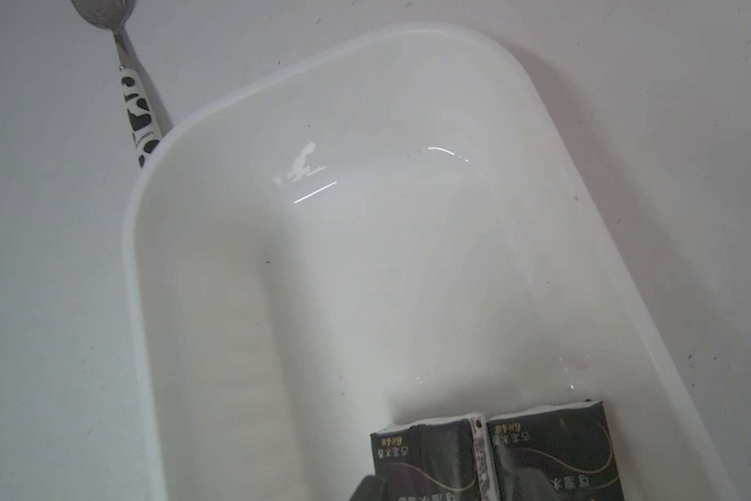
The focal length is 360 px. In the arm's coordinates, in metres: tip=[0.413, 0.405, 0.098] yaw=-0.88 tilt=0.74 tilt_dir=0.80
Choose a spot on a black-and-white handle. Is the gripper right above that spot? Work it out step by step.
Black-and-white handle: pixel (146, 133)
Spot straight below the gripper: (441, 449)
Gap right in the picture ≈ -0.188 m
Gap up in the picture ≈ 0.165 m
Picture right, in the arm's axes = (cos(yaw), sin(yaw)) = (cos(-0.88), sin(-0.88)) = (0.637, -0.771)
Picture up, in the arm's axes = (-sin(yaw), cos(yaw)) = (0.771, 0.637)
Move = gap right * picture right + gap up * picture up = -0.188 * (0.637, -0.771) + 0.165 * (0.771, 0.637) = (0.007, 0.250) m
Goal = tip + move = (0.413, 0.405) + (0.007, 0.250) = (0.420, 0.655) m
Length of the move = sqrt(0.007^2 + 0.250^2) = 0.250 m
Lined up (within 0.02 m)? 0.250 >= 0.02, so no
